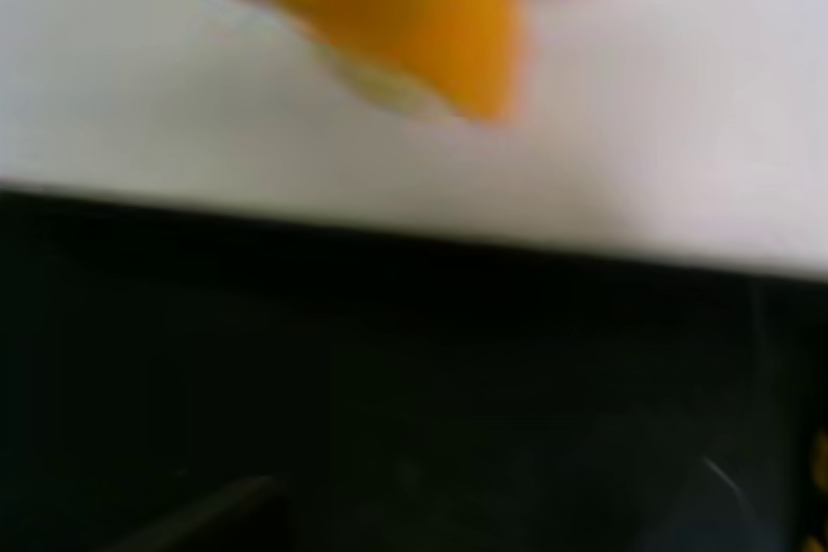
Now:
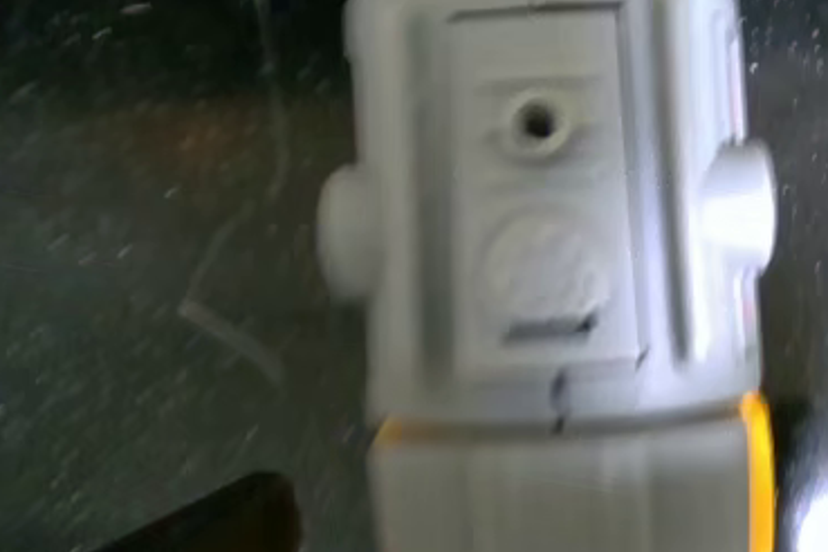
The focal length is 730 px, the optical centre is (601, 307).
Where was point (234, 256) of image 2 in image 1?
[719, 447]
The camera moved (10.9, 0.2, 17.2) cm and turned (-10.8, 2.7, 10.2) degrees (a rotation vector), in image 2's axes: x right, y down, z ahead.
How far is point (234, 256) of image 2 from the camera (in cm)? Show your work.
Match in image 1: (719, 447)
Lens distortion: small
With the camera's turn undone = (719, 447) rotated by (10.8, -2.7, -10.2) degrees = (693, 288)
Disparity in x = 693 − 234 = 459 px
Pixels from centre = 693 − 601 = 92 px
Depth = (focal length × move right − pixels from centre × move ahead) ÷ disparity = (730 × 10.9 − 92 × 17.2) ÷ 459 = (7957 − 1582.4) ÷ 459 = 6374.6 ÷ 459 = 13.9 cm
